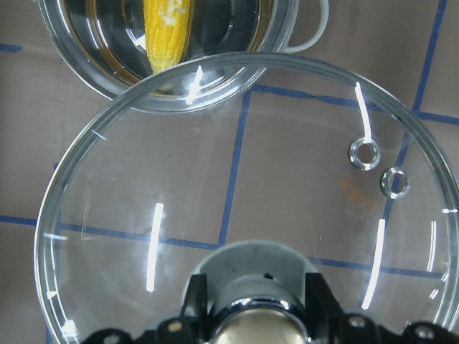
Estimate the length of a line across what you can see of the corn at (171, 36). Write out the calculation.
Actual size ≈ 4.8 cm
Edge pixels: (145, 36), (188, 36)
Size in pixels = 188 - 145 = 43 px
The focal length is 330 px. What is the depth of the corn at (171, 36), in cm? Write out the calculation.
Depth = focal length * actual size / size in pixels = 330 * 4.8 / 43 = 36.8 cm
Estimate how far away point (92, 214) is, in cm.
41.1
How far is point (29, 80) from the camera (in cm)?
44.1
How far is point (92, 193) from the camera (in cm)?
41.1
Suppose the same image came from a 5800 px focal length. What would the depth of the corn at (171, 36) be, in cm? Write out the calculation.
Depth = focal length * actual size / size in pixels = 5800 * 4.8 / 43 = 647.4 cm
